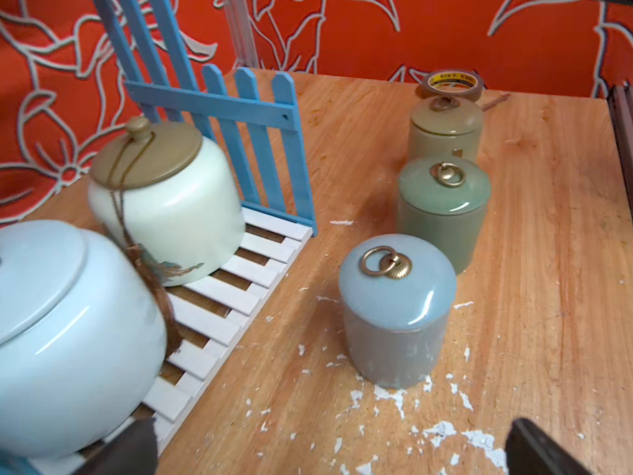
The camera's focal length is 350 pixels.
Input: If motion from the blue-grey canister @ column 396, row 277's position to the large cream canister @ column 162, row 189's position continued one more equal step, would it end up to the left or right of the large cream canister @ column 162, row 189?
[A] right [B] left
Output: B
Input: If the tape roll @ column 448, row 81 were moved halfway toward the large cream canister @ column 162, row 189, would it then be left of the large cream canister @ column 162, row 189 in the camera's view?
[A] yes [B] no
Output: B
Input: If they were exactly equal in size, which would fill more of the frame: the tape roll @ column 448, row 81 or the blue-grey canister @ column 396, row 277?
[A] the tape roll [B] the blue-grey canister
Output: B
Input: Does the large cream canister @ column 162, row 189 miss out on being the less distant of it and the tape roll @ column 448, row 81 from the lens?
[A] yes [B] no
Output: B
